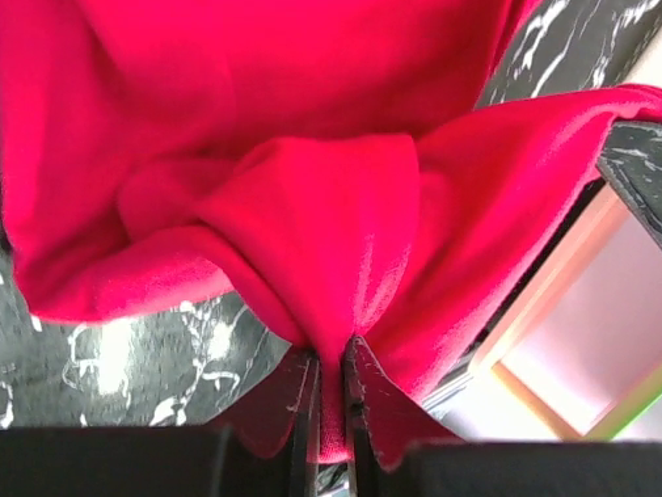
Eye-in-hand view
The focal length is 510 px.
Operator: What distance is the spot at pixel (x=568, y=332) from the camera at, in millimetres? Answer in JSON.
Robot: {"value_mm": 702}
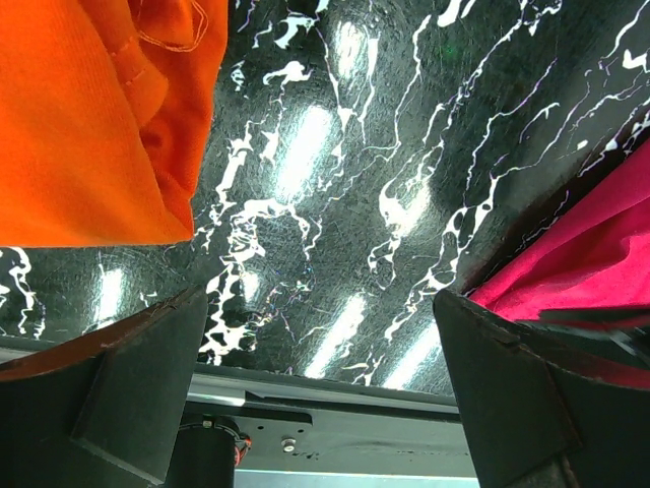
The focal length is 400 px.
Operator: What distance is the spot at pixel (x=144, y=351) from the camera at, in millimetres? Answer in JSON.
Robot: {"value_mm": 97}
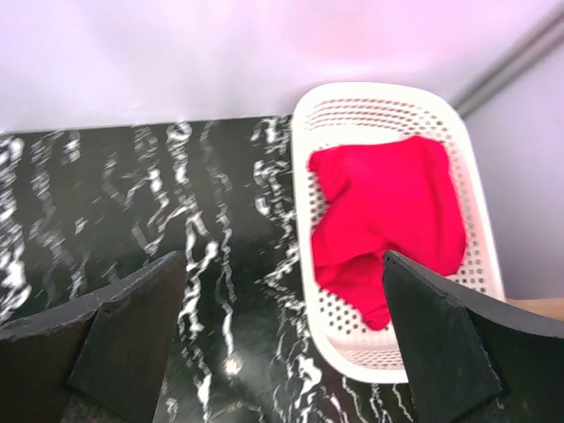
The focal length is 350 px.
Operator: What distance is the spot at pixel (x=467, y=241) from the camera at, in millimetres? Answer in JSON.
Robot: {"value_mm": 444}
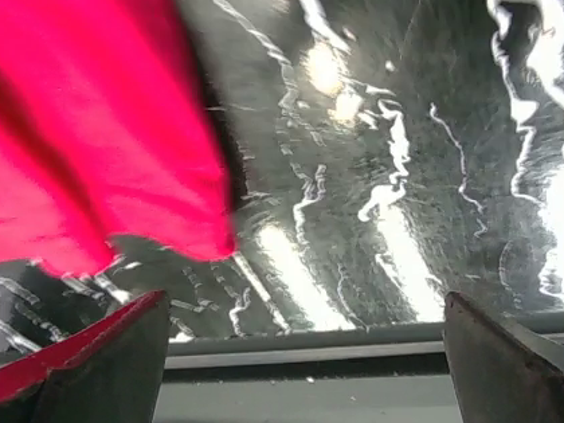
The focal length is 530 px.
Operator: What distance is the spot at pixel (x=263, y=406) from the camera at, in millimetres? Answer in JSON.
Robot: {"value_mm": 330}
